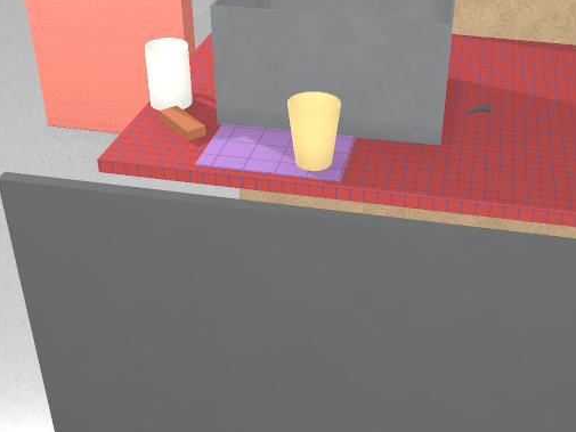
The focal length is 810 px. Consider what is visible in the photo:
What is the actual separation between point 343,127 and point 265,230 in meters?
0.424

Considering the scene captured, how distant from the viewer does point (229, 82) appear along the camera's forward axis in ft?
4.649

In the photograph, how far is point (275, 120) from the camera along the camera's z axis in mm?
1439

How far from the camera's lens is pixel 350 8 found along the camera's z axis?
1.602 meters

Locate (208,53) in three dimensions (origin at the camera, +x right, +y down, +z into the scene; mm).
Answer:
(-171, -350, 1751)

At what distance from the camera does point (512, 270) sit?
0.997m

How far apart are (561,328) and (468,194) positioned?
11.92 inches

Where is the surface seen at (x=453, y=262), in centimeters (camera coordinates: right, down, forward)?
(20.7, 5.9, 101.1)

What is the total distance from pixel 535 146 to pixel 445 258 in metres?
0.481

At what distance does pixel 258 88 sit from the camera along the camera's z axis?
4.630 ft

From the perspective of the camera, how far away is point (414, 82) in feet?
4.408

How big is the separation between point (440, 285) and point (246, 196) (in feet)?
4.332

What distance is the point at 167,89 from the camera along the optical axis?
149.0 centimetres

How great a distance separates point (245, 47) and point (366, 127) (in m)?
0.248

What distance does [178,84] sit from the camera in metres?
1.491

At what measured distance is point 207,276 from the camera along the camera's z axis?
43.94 inches

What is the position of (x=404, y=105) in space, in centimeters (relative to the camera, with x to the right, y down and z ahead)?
(19.8, -18.9, 137.0)
